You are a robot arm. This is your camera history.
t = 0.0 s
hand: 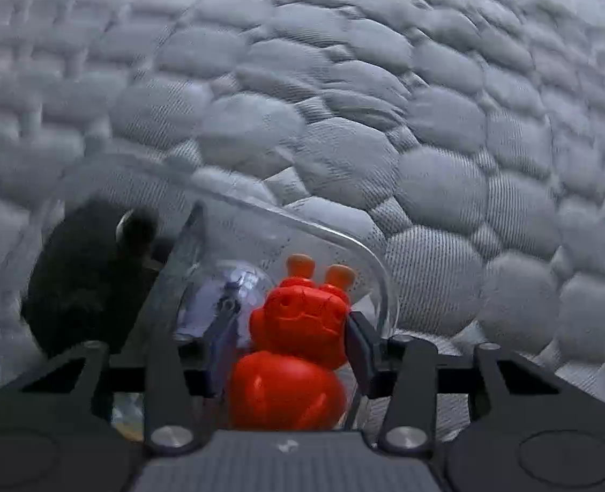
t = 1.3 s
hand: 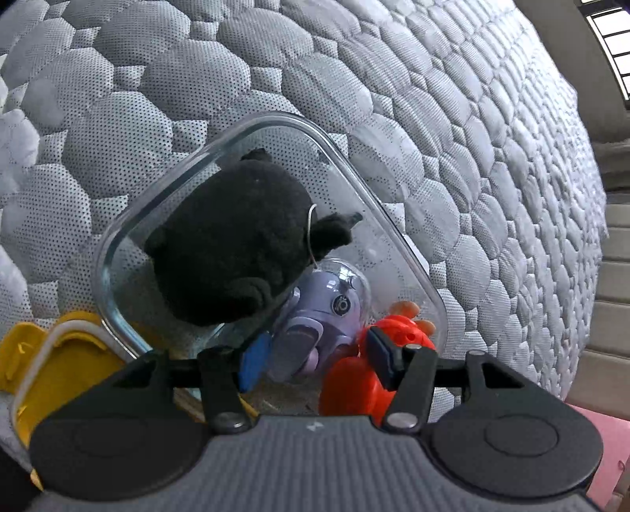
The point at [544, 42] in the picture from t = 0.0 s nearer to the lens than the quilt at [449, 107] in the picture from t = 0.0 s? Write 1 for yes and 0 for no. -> 0
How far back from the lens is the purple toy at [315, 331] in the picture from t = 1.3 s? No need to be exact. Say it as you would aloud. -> one hundred sixty-two millimetres
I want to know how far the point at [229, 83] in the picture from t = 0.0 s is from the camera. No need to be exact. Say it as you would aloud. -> two hundred eighty-seven millimetres
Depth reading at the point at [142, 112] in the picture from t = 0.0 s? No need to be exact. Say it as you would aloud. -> two hundred sixty-nine millimetres
